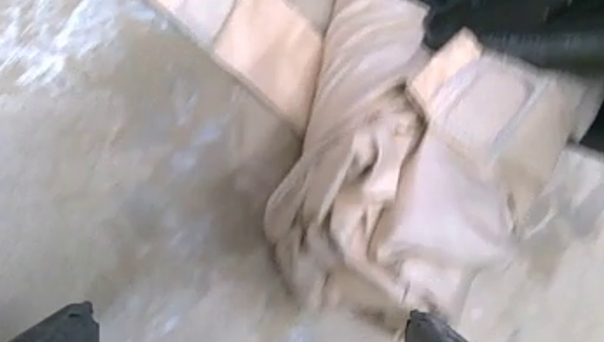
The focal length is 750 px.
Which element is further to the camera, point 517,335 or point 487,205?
point 517,335

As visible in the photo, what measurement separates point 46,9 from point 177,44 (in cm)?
3.5

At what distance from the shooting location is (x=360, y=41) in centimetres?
21.1

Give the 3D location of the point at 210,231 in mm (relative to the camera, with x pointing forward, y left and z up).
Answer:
(203, 25, -16)

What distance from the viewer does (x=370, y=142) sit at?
0.599 ft

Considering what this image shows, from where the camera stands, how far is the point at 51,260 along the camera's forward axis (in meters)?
0.17

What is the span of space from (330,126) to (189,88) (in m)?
0.04

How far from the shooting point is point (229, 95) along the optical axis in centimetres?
20.9

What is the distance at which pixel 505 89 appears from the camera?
7.73 inches

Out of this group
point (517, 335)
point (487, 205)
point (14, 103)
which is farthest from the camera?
point (517, 335)

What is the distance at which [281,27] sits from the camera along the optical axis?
0.727 feet

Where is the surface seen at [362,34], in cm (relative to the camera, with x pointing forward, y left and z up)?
(21.2, -1.7, 3.8)

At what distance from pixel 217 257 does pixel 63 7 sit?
0.07 m

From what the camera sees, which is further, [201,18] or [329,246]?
[201,18]

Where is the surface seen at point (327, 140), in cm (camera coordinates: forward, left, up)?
(19.5, -0.6, 0.8)

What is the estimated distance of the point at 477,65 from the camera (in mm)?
198

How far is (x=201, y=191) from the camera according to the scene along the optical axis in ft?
0.66

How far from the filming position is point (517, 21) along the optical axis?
201mm

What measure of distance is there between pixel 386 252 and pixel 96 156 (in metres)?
0.07

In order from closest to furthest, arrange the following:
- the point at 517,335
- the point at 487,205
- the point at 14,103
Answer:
the point at 14,103 < the point at 487,205 < the point at 517,335

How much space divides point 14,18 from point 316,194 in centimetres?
8.1

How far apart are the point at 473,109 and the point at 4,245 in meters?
0.12
